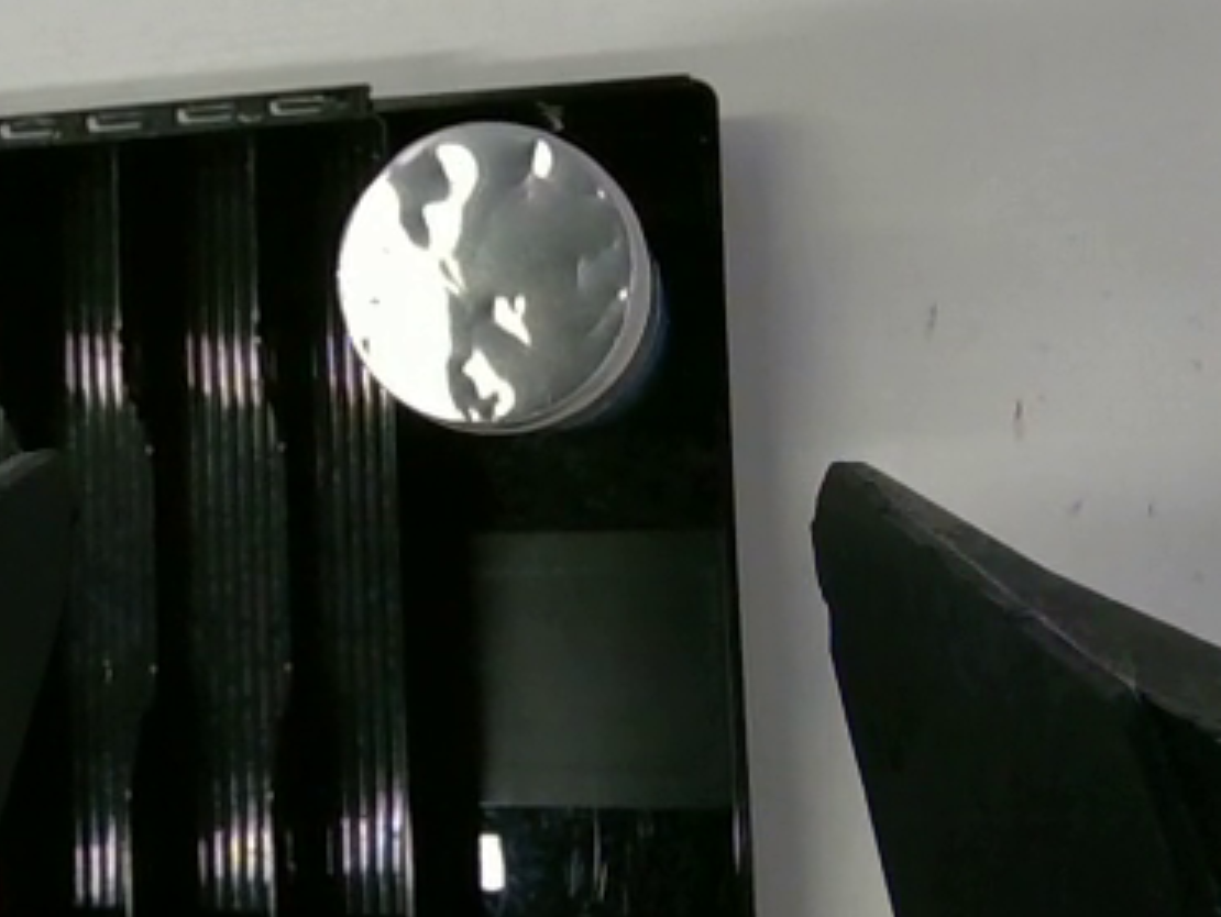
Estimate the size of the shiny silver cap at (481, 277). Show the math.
True size ≈ 5.9 cm
Edges: (338, 277), (655, 277)
Apparent size = 655 - 338 = 317 px
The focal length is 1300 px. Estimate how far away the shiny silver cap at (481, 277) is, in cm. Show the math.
Distance from the camera = focal length * true size / apparent size = 1300 * 5.9 / 317 = 24.2 cm
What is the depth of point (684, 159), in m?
0.352
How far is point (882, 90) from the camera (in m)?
0.380
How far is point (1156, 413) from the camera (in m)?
0.362
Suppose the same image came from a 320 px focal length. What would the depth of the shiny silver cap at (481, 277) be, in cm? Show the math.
Distance from the camera = focal length * true size / apparent size = 320 * 5.9 / 317 = 6.0 cm
